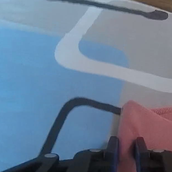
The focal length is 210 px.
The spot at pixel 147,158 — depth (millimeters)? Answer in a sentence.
The camera sees the spot at pixel 147,158 at a depth of 100 mm.
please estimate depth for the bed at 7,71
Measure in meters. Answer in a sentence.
The range from the camera to the bed at 7,71 is 0.223 m.
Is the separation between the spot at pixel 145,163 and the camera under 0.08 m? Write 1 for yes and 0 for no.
0
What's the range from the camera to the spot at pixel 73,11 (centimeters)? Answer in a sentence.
The distance from the camera to the spot at pixel 73,11 is 33.3 cm.
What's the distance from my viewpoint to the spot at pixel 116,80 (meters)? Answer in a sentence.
From the lens, the spot at pixel 116,80 is about 0.217 m away.
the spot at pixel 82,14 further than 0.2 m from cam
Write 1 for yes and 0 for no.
1
